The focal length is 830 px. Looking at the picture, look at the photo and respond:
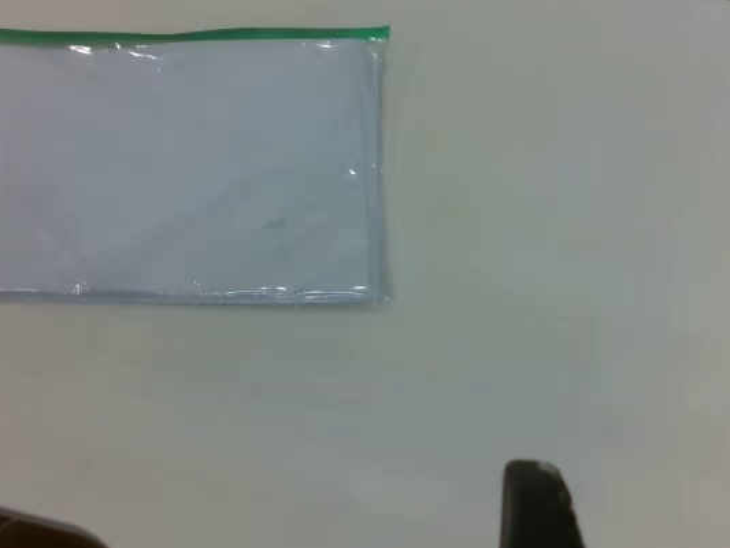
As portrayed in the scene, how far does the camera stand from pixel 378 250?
54.5 cm

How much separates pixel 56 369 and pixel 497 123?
1.129ft

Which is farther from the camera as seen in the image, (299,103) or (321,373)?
(299,103)

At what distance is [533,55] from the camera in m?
0.65

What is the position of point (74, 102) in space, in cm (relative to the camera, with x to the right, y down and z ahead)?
(-20.0, -11.9, 58.4)

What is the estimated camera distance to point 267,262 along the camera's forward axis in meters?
0.53

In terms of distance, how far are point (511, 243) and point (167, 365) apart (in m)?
0.24

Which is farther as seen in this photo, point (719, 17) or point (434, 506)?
point (719, 17)

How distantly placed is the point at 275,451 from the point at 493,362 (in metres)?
0.14

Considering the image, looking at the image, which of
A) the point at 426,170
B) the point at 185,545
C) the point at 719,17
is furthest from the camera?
the point at 719,17

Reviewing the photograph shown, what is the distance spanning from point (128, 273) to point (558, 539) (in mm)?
455

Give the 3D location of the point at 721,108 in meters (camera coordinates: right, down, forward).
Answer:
(0.271, -0.126, 0.640)

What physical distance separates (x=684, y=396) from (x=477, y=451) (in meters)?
0.14

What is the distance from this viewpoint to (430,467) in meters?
0.47

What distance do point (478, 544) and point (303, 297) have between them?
0.591 feet

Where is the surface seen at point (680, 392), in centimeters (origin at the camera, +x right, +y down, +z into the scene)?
(19.4, 7.3, 51.3)

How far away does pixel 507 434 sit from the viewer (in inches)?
19.18

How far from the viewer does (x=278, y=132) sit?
0.59 m

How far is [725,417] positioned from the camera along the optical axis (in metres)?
0.51

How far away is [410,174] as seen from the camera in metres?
0.58

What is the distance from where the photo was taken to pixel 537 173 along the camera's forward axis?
0.59 metres

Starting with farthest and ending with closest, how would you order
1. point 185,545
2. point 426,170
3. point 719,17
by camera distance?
1. point 719,17
2. point 426,170
3. point 185,545
